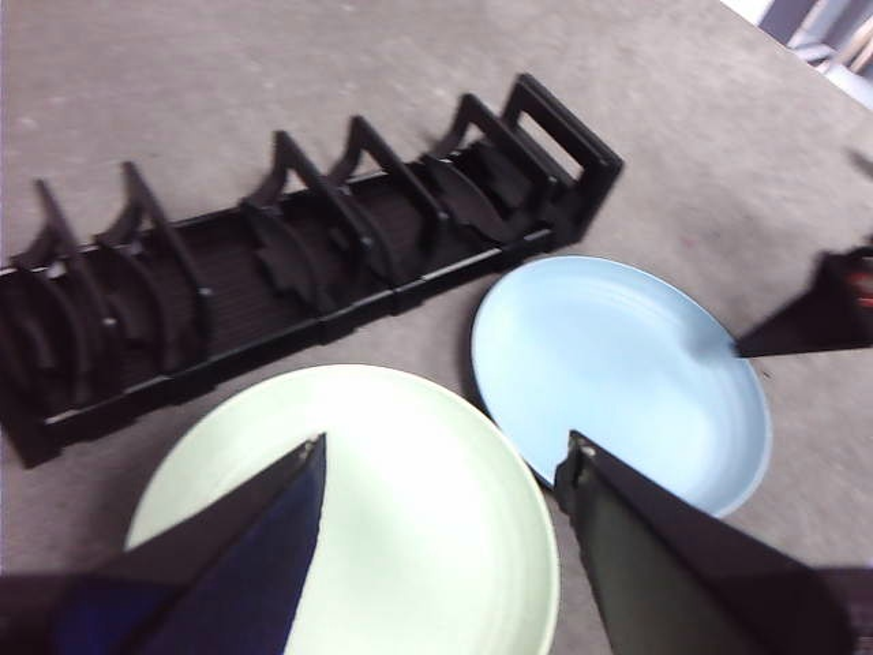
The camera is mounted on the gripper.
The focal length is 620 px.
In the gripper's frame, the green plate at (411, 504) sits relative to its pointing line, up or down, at 5 inches down.
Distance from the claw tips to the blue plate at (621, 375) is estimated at 12 inches.
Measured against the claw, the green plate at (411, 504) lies left.
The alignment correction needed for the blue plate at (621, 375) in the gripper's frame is 5 inches right and 4 inches down.
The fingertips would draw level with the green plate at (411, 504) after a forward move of 7 inches.
